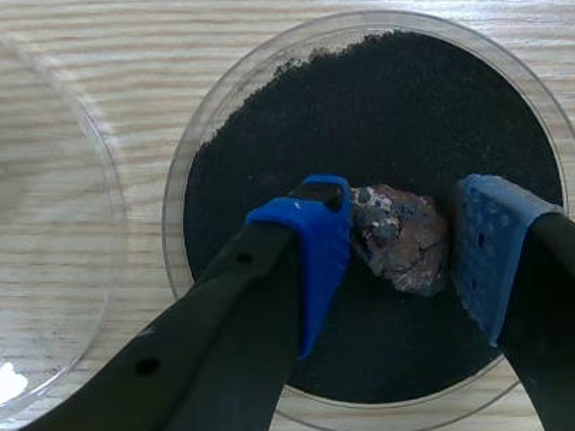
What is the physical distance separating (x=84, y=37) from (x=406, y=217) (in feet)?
0.277

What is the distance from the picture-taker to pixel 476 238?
12.7 cm

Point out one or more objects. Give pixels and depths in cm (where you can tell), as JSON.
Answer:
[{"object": "iron filings", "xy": [365, 116], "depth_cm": 12.4}, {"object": "mineral", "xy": [402, 240], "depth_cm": 13.7}, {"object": "clear dish", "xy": [188, 159]}]

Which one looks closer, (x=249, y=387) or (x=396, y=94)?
(x=249, y=387)

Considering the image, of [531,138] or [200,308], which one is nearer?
[200,308]

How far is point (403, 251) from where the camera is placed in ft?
0.451

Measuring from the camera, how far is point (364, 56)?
12.3 centimetres

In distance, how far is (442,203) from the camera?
0.423 ft

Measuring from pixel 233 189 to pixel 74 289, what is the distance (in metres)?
0.045

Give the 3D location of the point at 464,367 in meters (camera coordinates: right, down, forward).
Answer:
(0.042, 0.036, 0.129)

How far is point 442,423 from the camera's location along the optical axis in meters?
0.133

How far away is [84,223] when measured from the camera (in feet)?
0.439

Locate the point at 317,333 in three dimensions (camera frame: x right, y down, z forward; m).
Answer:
(0.007, 0.027, 0.130)

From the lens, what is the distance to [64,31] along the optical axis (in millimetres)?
129

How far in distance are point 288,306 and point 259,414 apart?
0.070 ft

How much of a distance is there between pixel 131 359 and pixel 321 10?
0.083 meters

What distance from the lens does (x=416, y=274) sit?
137 mm
